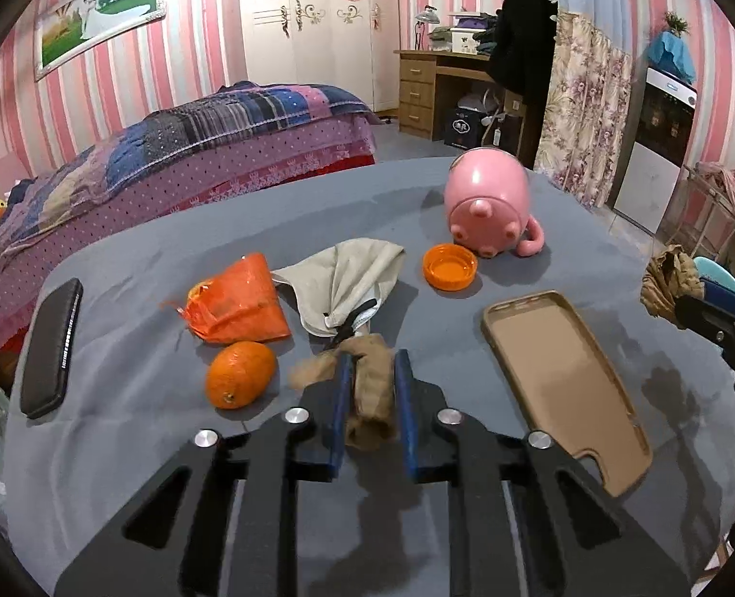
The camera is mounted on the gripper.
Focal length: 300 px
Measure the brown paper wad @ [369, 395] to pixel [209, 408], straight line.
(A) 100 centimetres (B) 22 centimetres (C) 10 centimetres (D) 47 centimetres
C
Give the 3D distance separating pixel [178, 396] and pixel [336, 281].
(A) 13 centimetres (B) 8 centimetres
A
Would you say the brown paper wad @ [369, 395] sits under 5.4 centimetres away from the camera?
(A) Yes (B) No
B
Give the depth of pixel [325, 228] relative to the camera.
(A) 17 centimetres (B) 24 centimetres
B
